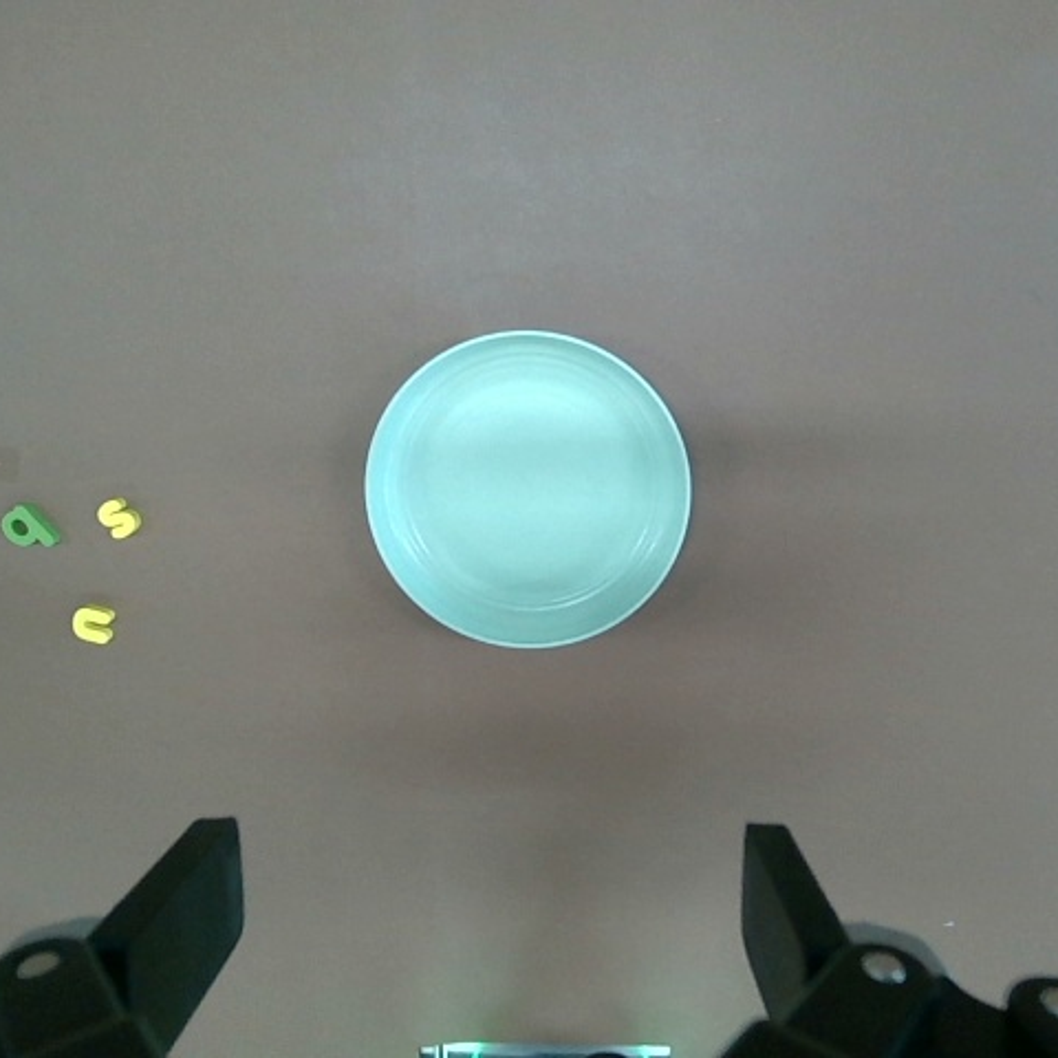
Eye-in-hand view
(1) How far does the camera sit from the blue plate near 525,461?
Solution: 21.1 inches.
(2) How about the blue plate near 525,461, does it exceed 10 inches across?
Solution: Nope.
